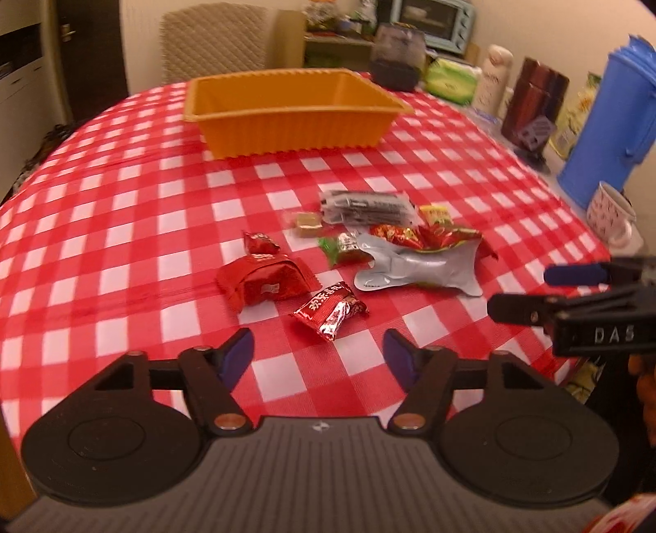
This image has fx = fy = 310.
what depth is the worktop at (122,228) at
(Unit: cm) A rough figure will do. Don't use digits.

twenty-five centimetres

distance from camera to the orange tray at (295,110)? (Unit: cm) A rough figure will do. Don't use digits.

twenty-nine centimetres

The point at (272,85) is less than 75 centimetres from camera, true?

yes

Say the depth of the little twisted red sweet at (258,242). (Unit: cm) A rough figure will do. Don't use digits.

twenty-two centimetres

